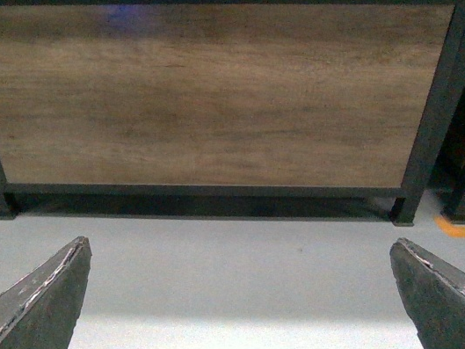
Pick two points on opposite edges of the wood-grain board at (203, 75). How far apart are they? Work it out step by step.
True span ~ 39.8 cm
Endpoints: (203, 4), (203, 184)
Span in pixels = 184 - 4 = 180 px
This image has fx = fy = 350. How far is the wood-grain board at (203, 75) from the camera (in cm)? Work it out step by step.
Depth = focal length * true span / span in pixels = 350 * 39.8 / 180 = 77.4 cm
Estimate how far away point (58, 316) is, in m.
0.083
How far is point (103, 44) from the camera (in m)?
0.693
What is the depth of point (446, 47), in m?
0.680
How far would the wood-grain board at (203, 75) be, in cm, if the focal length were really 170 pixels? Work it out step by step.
Depth = focal length * true span / span in pixels = 170 * 39.8 / 180 = 37.6 cm
